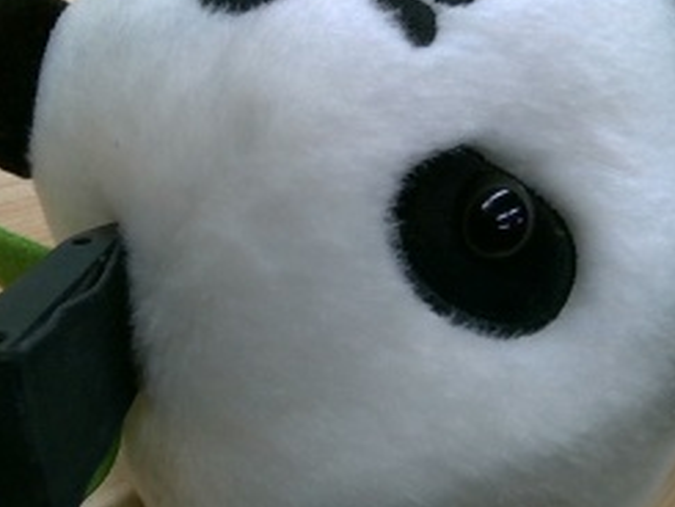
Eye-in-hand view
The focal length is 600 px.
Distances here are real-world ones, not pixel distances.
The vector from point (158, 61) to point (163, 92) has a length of 5 mm.
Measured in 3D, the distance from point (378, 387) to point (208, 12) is 56 mm.
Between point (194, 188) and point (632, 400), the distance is 62 mm.
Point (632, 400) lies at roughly 74 mm from the camera.
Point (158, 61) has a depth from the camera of 84 mm.
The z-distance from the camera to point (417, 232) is 73 mm.
